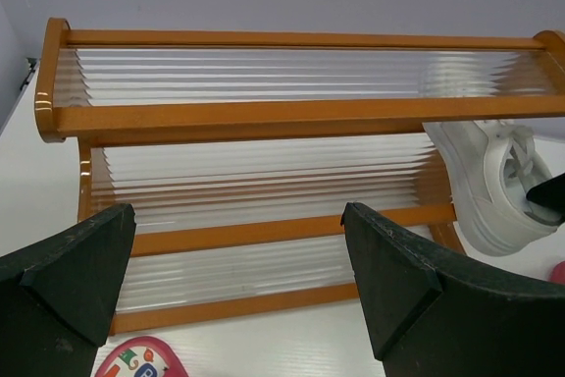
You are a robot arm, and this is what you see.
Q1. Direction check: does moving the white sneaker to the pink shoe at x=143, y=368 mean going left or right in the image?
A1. Left.

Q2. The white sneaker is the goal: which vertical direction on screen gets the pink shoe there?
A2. Up.

